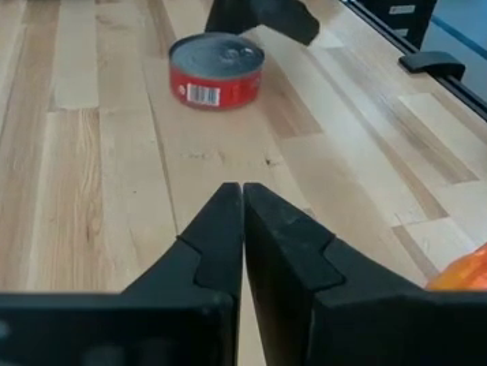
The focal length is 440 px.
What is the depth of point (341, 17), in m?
0.540
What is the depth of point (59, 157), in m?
0.331
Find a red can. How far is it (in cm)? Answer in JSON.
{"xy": [216, 59], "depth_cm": 37.9}
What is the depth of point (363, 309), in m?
0.046
